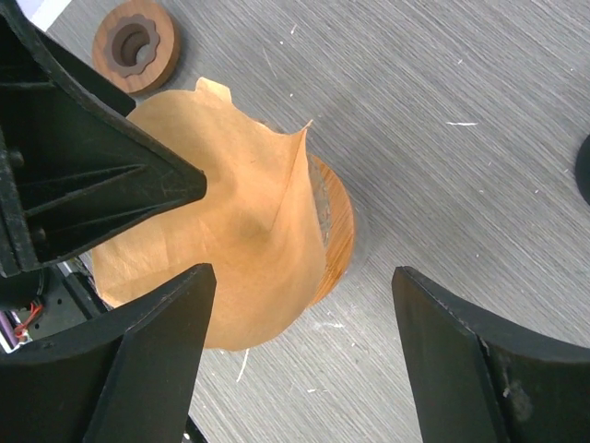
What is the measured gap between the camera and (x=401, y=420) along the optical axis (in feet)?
1.095

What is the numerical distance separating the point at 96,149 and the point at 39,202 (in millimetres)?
27

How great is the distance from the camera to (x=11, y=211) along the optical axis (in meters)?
0.124

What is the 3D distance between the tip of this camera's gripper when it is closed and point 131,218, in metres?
0.074

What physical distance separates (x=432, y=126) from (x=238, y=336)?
26.7 cm

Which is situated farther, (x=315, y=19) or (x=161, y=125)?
(x=315, y=19)

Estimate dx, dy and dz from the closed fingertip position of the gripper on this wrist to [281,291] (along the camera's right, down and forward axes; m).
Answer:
(-0.008, 0.009, 0.015)

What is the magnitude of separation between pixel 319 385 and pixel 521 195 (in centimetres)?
23.9

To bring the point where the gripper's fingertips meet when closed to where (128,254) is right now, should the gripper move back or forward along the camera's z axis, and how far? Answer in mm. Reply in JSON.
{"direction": "forward", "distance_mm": 32}

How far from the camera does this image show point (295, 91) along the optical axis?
38.7cm

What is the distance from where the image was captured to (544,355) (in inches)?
2.54

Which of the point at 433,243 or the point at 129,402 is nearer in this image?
the point at 129,402

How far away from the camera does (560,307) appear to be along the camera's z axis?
1.006 feet

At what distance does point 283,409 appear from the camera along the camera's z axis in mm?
364

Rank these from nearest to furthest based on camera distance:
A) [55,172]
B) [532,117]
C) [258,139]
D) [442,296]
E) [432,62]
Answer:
[442,296] < [55,172] < [258,139] < [532,117] < [432,62]

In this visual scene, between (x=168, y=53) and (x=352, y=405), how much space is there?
14.90 inches

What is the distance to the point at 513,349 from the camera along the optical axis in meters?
0.070

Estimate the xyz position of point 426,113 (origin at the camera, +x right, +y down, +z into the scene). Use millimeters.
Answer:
(117, -95, 350)

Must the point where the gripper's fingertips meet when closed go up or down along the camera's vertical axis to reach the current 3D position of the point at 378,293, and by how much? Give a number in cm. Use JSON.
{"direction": "down", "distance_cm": 4.3}

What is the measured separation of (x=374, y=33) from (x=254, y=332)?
31.5 centimetres

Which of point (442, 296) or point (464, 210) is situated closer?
point (442, 296)

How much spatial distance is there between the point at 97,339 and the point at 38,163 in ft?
0.272

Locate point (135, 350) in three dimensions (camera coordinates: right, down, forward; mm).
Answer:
(-34, 28, 86)

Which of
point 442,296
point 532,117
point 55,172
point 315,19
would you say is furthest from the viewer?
point 315,19

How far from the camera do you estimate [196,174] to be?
18.1 cm

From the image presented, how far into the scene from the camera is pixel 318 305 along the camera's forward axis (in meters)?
0.363

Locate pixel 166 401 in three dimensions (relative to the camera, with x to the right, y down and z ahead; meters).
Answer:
(-0.033, 0.047, 0.104)
